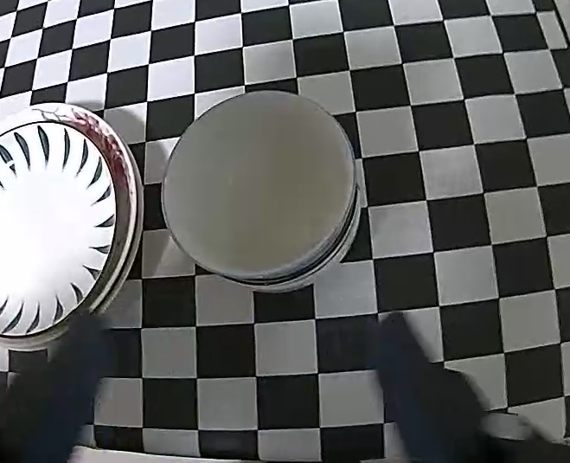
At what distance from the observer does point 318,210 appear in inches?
10.99

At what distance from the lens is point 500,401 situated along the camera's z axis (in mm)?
326

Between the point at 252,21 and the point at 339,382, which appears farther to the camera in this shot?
the point at 252,21

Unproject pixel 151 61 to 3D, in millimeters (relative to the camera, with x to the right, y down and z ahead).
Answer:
(-117, -150, 441)

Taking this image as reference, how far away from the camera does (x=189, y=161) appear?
0.304 m

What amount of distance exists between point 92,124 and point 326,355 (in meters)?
0.247

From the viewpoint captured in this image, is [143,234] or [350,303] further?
[143,234]

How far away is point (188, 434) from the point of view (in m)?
0.356

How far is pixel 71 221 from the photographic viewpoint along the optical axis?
39.2 centimetres

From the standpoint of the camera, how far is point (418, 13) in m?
0.408

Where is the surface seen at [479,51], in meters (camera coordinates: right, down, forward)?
(0.159, -0.140, 0.390)

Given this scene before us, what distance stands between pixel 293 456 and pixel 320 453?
0.060 ft

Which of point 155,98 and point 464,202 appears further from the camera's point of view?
point 155,98

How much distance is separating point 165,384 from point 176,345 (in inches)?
1.19

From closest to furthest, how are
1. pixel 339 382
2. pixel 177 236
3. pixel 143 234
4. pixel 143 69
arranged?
pixel 177 236
pixel 339 382
pixel 143 234
pixel 143 69

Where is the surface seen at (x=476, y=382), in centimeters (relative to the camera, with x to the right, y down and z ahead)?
(12.9, 10.3, 33.2)

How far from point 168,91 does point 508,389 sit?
1.155 ft

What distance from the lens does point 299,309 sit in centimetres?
36.7

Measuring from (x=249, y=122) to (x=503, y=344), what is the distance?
22.3 cm

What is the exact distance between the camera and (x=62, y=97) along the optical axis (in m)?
0.449

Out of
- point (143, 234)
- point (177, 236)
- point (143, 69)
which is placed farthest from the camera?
point (143, 69)

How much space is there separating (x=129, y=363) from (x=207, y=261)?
0.143m

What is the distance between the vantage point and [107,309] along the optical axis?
1.277 ft
